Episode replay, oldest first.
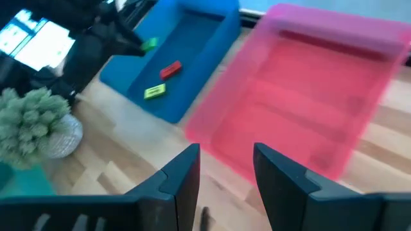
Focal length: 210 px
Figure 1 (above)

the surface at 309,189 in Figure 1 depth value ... 6 centimetres
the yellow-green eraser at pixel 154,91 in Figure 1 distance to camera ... 42 centimetres
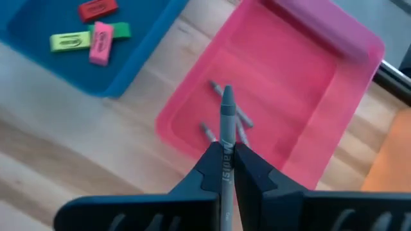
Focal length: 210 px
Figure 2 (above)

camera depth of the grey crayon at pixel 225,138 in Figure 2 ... 10 centimetres
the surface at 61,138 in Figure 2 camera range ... 26 centimetres
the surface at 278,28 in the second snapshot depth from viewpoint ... 32 centimetres
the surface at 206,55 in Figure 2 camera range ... 30 centimetres
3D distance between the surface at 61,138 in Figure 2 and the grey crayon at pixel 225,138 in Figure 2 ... 25 centimetres
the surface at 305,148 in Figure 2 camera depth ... 31 centimetres
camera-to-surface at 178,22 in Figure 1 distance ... 50 centimetres
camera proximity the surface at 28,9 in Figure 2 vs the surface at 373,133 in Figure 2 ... the surface at 28,9 in Figure 2
